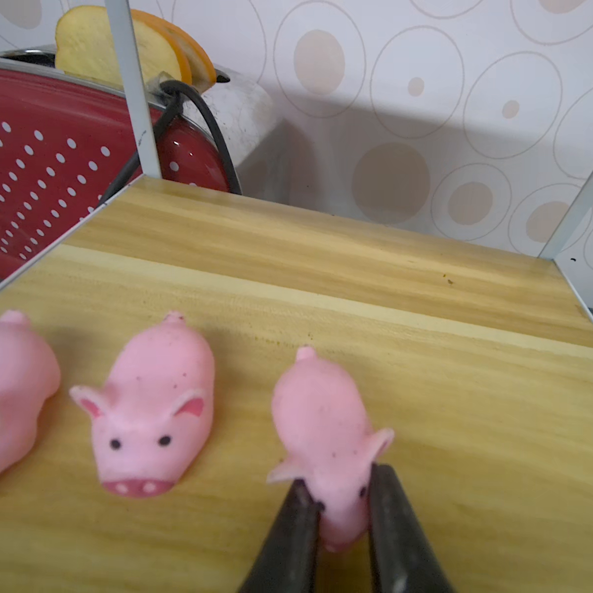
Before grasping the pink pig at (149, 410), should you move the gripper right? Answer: No
